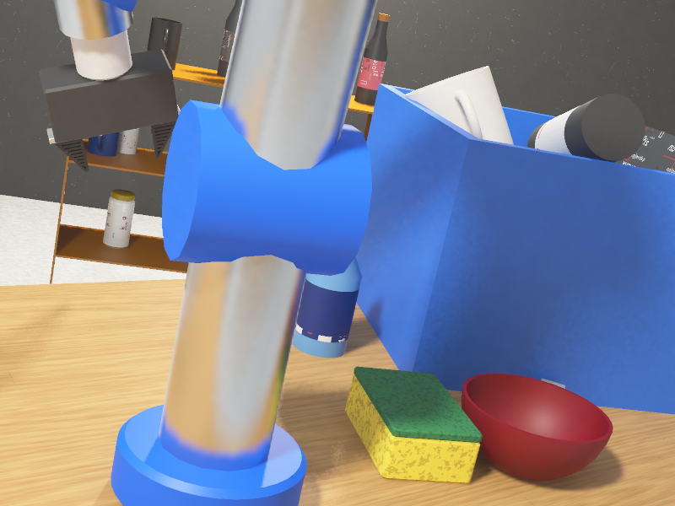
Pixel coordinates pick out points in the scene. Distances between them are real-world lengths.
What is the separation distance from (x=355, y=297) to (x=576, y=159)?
8.82 inches

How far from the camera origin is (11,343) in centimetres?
78.6

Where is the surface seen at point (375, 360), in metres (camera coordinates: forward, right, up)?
(0.914, 0.035, -0.098)

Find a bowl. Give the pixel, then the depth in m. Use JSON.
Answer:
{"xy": [537, 417], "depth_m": 0.807}

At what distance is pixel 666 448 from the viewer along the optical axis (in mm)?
859

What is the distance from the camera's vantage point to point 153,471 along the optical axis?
0.578m

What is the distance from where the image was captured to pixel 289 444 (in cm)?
64.5

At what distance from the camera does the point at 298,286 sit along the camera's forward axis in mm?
582

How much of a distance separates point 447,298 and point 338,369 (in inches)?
4.47

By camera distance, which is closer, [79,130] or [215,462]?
[215,462]

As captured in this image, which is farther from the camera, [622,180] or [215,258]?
[622,180]

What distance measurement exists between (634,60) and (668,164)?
326.4 centimetres

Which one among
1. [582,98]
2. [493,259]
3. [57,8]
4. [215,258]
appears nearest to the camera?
[215,258]

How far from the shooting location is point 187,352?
58.4cm

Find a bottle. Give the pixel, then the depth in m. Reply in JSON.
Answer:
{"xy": [327, 312], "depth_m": 0.882}

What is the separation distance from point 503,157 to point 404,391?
8.41 inches

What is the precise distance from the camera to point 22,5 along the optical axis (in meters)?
3.497

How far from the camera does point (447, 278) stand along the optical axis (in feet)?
2.785

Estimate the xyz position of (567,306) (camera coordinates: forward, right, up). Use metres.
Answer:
(0.881, 0.201, -0.047)
